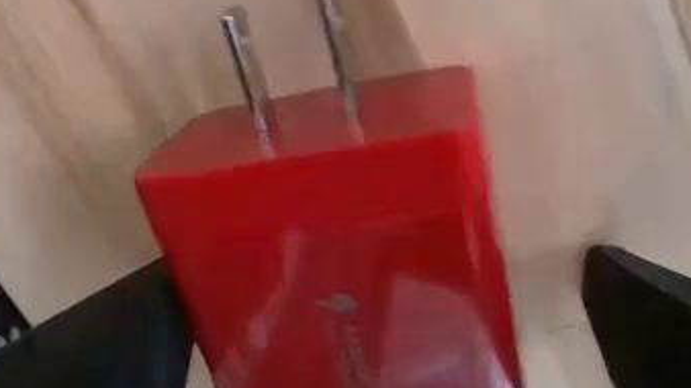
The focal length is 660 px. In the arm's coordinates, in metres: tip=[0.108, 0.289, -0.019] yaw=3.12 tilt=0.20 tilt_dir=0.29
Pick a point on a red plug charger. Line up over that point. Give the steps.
Red plug charger: at (332, 233)
Going straight down, the gripper lands at: (409, 273)
Error right in the image ≈ -0.006 m
Error up in the image ≈ 0.022 m
Image right, in the arm's axes = (cos(yaw), sin(yaw)) = (cos(3.12), sin(3.12)) = (-1.000, 0.022)
Image up, in the arm's axes = (-sin(yaw), cos(yaw)) = (-0.022, -1.000)
Move = error right * image right + error up * image up = -0.006 * (-1.000, 0.022) + 0.022 * (-0.022, -1.000) = (0.006, -0.022) m
New position = tip + move = (0.108, 0.289) + (0.006, -0.022) = (0.114, 0.267) m
Distance to move = sqrt(0.006^2 + (-0.022)^2) = 0.023 m
Lined up already (within 0.02 m)? 0.023 >= 0.02, so no
